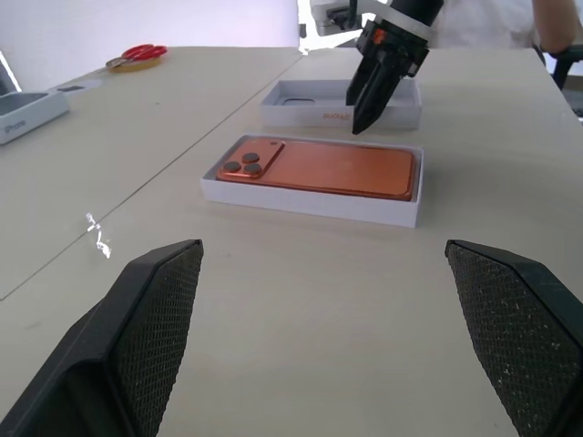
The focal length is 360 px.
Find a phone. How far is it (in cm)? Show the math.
Position in the image: (311, 166)
Edge pixels: (228, 157), (413, 176)
Apparent span = √((413 - 228)² + (176 - 157)²) = 186 px
True span ≈ 15.8 cm
Depth = focal length × true span / apparent span = 360 × 15.8 / 186 = 30.6 cm
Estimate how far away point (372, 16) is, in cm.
32.7
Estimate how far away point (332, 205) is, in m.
0.269
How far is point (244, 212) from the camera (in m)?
0.289
